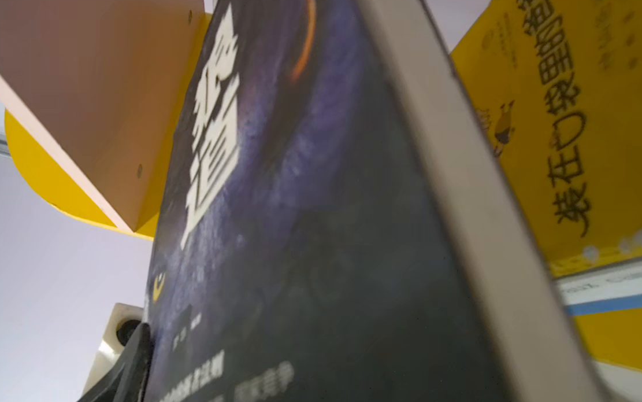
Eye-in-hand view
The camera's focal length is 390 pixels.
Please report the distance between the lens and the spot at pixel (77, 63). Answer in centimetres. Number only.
16.3
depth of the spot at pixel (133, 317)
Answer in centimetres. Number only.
22.0
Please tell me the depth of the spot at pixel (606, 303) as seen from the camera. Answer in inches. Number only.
8.1
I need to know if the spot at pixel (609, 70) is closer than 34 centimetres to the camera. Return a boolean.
True
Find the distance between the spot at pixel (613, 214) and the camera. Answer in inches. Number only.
5.7
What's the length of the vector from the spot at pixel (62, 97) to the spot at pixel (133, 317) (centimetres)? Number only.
12.8
